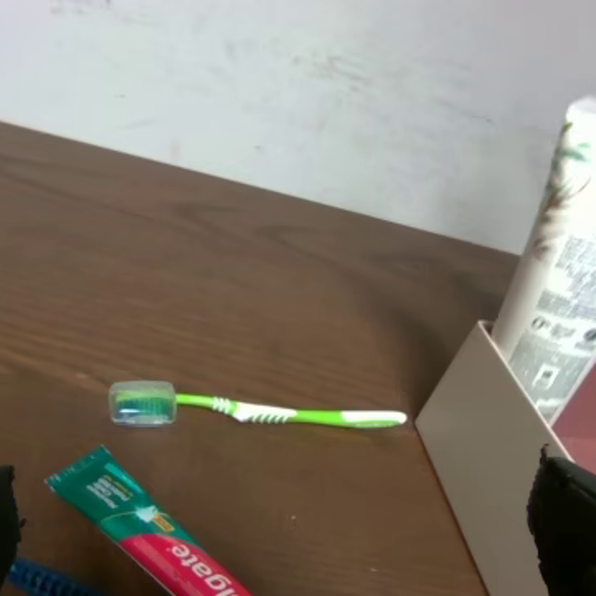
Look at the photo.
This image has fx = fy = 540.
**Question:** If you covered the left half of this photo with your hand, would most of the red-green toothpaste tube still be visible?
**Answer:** no

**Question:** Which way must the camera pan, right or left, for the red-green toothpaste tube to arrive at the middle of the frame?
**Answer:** left

